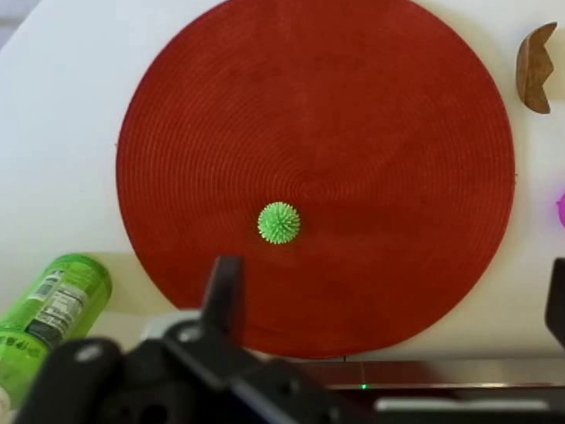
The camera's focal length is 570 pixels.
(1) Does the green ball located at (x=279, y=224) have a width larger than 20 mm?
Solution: yes
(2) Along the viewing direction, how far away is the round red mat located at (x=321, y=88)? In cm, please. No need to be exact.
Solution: 51 cm, roughly.
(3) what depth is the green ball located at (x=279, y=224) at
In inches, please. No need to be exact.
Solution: Its depth is about 20 in.
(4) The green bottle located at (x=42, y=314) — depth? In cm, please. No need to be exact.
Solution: Its depth is about 46 cm.
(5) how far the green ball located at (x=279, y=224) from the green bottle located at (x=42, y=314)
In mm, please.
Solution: My estimate is 211 mm.
